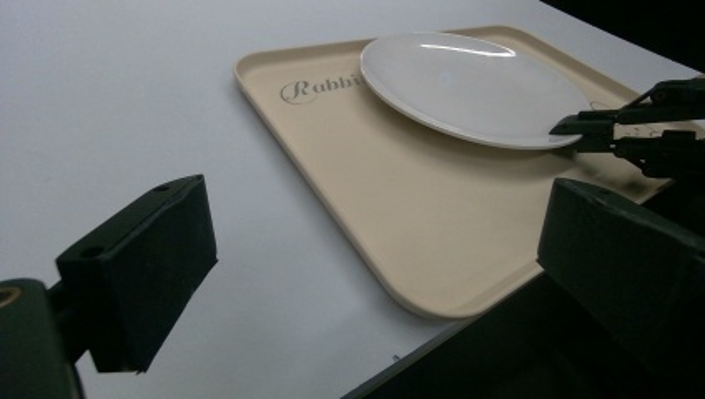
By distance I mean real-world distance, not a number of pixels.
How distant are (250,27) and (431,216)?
0.947ft

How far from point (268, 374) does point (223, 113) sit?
18.8 cm

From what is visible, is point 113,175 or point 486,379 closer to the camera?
point 486,379

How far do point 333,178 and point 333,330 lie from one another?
0.099 meters

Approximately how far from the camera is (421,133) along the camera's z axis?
28.3cm

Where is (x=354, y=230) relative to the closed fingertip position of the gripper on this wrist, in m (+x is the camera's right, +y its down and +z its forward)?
(-0.009, 0.015, 0.084)

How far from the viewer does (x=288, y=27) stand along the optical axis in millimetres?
387

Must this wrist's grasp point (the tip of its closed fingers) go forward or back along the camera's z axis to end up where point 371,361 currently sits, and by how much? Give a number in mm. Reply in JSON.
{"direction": "forward", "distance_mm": 44}

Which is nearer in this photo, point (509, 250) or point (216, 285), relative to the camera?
point (216, 285)

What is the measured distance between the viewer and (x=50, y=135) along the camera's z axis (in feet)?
0.720

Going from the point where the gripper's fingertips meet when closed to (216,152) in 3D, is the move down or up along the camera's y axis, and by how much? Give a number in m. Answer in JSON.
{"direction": "up", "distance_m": 0.033}

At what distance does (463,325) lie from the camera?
0.176m

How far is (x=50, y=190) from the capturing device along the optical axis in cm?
19.1

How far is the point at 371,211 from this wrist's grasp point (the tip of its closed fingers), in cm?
10.5

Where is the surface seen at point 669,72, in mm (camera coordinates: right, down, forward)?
(410, -165, 464)

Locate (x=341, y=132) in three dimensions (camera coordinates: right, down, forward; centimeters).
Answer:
(-0.8, -5.0, 26.7)

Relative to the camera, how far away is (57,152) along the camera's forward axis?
0.693 ft

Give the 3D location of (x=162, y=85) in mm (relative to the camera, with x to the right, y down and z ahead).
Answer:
(-146, -87, 275)

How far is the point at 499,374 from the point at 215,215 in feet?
0.539

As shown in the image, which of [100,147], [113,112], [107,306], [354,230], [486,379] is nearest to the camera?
[107,306]

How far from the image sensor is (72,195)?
0.191 m

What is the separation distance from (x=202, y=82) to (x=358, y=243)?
0.642 ft

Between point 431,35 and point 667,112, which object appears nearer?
point 667,112

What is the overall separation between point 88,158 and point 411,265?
0.646 ft

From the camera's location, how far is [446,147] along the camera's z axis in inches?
10.83

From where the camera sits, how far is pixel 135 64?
29.0cm

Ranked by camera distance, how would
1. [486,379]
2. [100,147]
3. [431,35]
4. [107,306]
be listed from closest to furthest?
[107,306] → [486,379] → [100,147] → [431,35]
